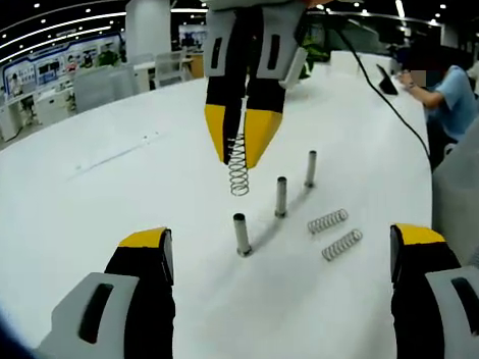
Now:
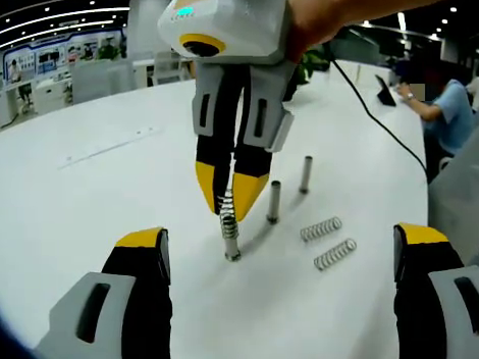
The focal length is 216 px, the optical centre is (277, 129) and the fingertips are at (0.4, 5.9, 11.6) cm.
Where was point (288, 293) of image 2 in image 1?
[298, 284]
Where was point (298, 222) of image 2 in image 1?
[305, 216]
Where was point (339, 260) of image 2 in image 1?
[346, 250]
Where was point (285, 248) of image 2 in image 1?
[294, 241]
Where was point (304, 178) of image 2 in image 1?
[309, 173]
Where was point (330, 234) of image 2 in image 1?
[337, 225]
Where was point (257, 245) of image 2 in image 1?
[267, 239]
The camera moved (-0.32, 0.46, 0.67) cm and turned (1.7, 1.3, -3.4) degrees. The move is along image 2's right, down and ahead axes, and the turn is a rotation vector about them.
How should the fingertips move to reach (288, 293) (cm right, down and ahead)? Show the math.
Same point in image 1: (298, 284)
Lens distortion: too large to triangulate
Depth ≈ 16.2 cm
Right of the camera ≈ 1.1 cm
Down from the camera ≈ 15.6 cm
From the fingertips = (right, down, depth) - fingertips = (1.1, 15.6, 16.2) - (0.4, 5.9, 11.6) = (0.7, 9.7, 4.6) cm
Between the fingers? no
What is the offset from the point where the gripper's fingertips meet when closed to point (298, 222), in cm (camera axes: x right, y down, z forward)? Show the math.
Same point in image 1: (305, 216)
Lens distortion: small
Corrected for the turn = (305, 216) rotated by (-1.7, -1.3, 3.4) degrees = (295, 225)
Shift in x = 295 - 298 = -3 px, too small to triangulate
Depth ≈ 25.8 cm
Right of the camera ≈ 2.6 cm
Down from the camera ≈ 12.0 cm
From the fingertips = (right, down, depth) - fingertips = (2.6, 12.0, 25.8) - (0.4, 5.9, 11.6) = (2.2, 6.1, 14.2) cm
Between the fingers? no
